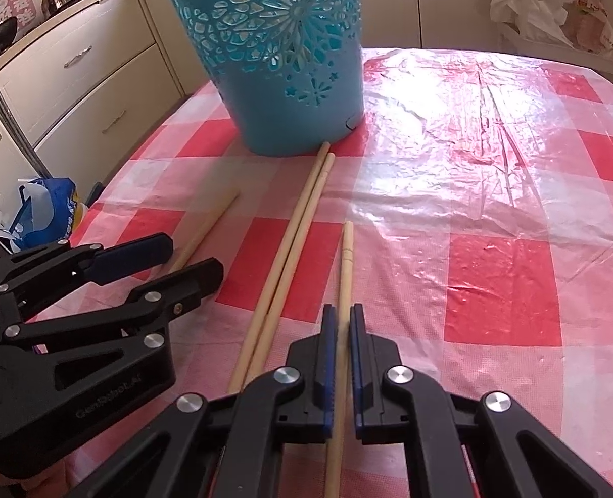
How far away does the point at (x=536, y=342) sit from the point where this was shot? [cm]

9.9

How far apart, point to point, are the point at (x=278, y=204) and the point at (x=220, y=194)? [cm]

4.8

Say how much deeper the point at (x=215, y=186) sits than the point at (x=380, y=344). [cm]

11.4

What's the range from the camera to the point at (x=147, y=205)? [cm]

21.9

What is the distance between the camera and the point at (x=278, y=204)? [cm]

18.3

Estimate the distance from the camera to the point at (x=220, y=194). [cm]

20.3

